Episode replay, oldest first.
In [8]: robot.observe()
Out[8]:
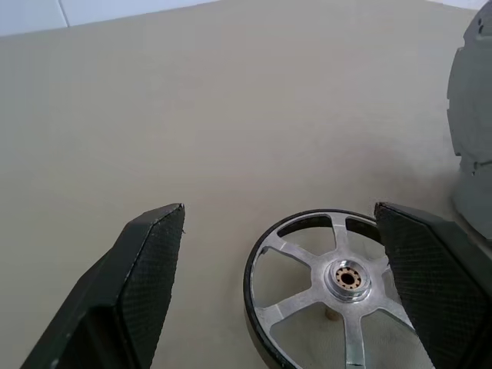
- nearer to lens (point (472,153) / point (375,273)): point (375,273)
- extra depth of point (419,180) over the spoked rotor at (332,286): 9.0 cm
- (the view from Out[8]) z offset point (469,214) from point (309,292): 5.4 cm
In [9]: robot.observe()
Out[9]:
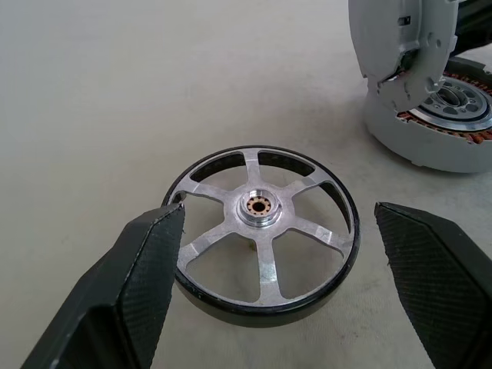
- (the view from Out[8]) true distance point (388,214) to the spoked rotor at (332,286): 3.7 cm
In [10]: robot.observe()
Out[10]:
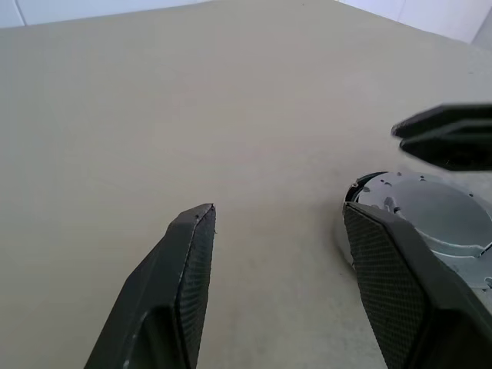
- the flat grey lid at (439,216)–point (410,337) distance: 14.8 cm
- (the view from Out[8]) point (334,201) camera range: 18.8 cm
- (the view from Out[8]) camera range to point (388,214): 9.4 cm
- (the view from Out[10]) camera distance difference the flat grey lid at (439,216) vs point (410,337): 12.1 cm
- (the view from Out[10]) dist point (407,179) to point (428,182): 1.4 cm
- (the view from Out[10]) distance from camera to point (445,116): 16.4 cm
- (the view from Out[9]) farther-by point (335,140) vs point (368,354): 7.8 cm
